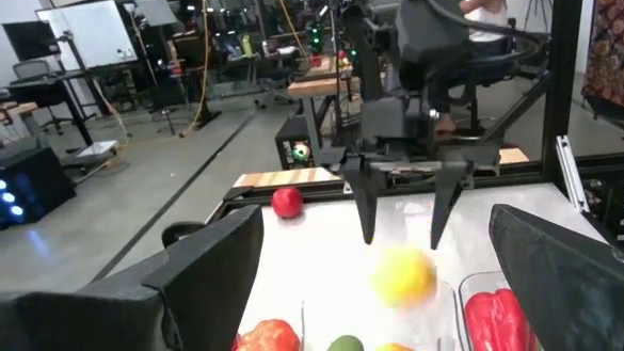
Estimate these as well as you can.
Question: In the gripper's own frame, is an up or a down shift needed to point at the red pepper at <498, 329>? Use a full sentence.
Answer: In the end effector's frame, pointing straight at the red pepper at <498, 329> requires the gripper to move down.

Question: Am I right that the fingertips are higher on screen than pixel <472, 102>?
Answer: No.

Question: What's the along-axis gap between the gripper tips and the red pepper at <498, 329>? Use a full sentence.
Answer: Projected onto the approach axis, the distance from the fingertips to the red pepper at <498, 329> comes to 0.162 metres.

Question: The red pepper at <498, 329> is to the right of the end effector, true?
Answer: yes

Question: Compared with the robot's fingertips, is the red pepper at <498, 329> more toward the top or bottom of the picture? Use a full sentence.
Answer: The red pepper at <498, 329> is closer to the bottom edge than the robot's fingertips.

